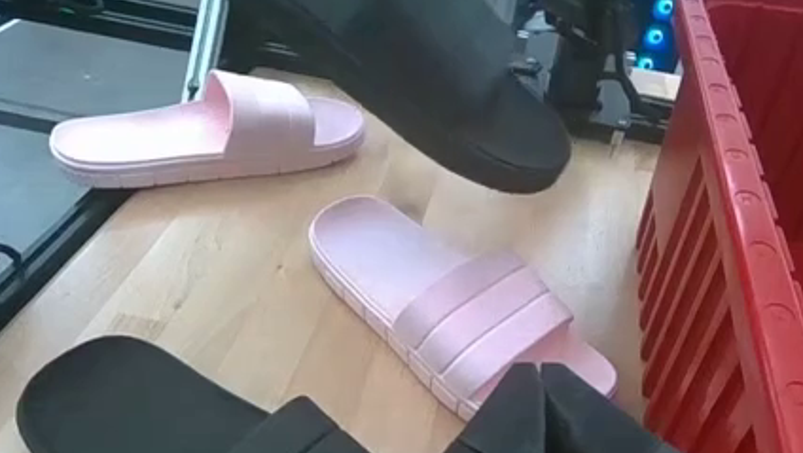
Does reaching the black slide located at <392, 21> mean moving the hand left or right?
left
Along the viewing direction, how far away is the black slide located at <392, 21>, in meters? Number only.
0.313
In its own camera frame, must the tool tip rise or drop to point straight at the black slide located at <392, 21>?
up
